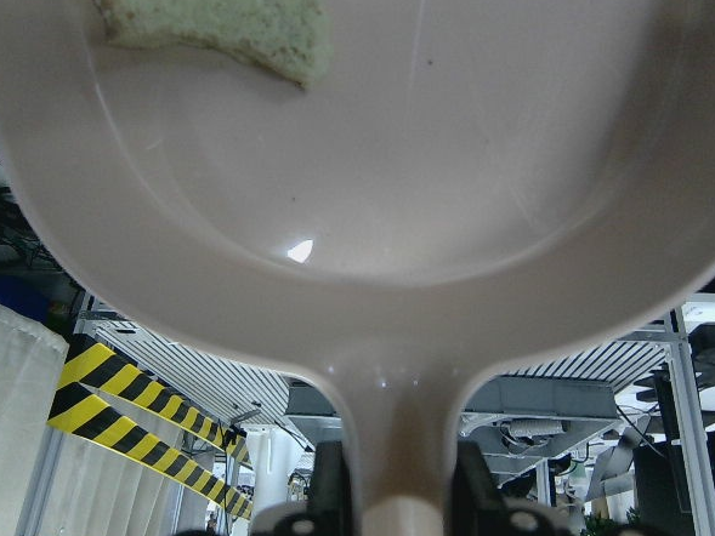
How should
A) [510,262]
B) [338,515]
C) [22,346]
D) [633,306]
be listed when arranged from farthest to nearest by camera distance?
[22,346] → [510,262] → [633,306] → [338,515]

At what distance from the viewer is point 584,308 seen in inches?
6.22

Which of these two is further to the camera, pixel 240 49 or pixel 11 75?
pixel 240 49

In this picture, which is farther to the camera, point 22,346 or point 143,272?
point 22,346

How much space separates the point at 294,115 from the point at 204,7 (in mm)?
44

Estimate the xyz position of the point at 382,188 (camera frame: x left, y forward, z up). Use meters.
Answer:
(-0.009, 0.202, 0.028)

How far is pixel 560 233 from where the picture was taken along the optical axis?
0.197m

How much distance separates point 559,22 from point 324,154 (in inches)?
3.49

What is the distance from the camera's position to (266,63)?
0.629ft

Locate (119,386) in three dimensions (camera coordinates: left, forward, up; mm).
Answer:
(535, 1264, -266)

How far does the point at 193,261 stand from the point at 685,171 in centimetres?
15.5

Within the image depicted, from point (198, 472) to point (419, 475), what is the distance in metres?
1.839

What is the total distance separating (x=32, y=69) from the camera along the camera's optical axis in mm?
162

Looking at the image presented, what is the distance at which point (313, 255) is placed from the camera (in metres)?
0.206

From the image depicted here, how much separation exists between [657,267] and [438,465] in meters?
0.081

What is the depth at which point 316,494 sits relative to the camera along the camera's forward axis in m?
0.129

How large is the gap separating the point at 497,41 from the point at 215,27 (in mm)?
93

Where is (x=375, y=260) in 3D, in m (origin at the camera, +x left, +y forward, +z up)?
(-0.007, 0.205, 0.003)

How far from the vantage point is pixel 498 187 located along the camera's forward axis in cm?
20.1

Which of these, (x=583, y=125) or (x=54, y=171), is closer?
(x=54, y=171)

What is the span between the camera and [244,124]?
198 mm

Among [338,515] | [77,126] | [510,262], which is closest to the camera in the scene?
[338,515]

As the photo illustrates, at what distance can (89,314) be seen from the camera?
1156 mm
